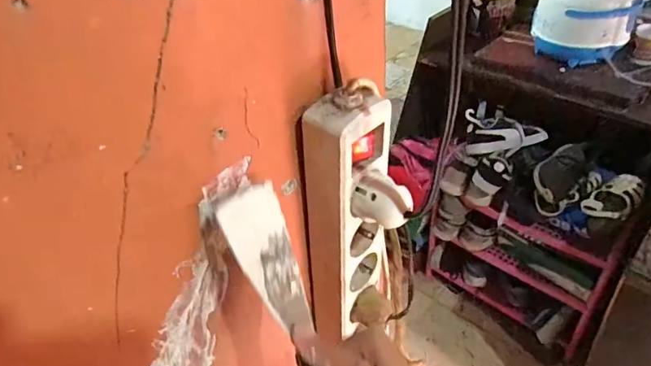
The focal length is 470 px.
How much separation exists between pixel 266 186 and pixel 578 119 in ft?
4.853

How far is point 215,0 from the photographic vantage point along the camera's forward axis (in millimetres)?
237

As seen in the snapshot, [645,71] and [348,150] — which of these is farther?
[645,71]

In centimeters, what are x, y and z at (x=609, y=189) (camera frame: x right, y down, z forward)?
(77.5, 1.6, 129.6)

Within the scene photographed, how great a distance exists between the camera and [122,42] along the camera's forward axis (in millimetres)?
209

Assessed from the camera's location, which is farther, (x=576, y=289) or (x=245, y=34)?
(x=576, y=289)

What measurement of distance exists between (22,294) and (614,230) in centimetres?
132.9

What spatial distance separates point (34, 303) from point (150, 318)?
0.075m

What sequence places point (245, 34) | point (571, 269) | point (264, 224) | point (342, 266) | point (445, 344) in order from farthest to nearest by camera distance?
1. point (445, 344)
2. point (571, 269)
3. point (342, 266)
4. point (264, 224)
5. point (245, 34)

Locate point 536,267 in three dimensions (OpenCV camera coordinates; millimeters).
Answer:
(661, 265, 1486)

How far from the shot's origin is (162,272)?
0.930 ft

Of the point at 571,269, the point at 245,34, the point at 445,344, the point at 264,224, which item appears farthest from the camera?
the point at 445,344

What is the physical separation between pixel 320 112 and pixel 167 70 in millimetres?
106

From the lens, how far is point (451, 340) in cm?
164.5

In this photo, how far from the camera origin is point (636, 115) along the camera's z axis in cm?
138.4

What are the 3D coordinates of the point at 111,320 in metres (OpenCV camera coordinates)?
(-0.122, 0.078, 0.269)

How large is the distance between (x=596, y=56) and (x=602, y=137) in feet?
0.834

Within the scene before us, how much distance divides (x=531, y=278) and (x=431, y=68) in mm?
799

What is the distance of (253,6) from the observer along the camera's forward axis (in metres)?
0.257

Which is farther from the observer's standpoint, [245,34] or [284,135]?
[284,135]

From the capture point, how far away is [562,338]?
150.3 centimetres

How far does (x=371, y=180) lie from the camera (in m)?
0.326

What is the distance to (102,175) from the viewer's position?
22.9cm
